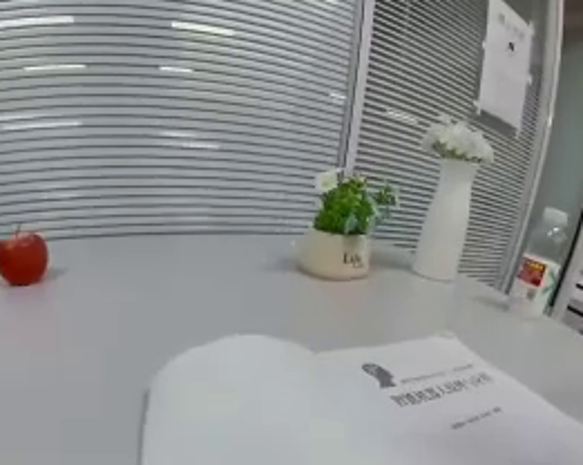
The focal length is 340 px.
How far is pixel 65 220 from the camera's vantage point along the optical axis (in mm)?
724

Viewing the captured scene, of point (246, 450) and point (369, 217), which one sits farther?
point (369, 217)

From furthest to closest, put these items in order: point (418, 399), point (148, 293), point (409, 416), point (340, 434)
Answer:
point (148, 293) > point (418, 399) > point (409, 416) > point (340, 434)

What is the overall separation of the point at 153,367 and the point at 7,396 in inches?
4.95

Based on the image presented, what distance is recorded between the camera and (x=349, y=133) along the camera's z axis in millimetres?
1024

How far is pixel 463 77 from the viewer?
1.223 metres

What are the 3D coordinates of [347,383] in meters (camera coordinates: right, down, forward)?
(0.048, 0.118, 0.252)

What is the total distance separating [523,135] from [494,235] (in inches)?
18.89

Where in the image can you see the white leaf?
(266, 445)

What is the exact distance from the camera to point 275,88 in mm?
925

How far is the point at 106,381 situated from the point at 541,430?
0.367 metres

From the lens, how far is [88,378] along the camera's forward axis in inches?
8.95

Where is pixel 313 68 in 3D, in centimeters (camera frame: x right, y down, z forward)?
(6.6, -45.7, 96.2)

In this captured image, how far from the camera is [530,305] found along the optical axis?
53.8 centimetres

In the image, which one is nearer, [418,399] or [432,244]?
[418,399]

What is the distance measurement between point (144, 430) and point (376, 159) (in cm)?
106.3

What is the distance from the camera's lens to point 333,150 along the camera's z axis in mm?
1045

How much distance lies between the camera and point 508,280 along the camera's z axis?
1.642 meters
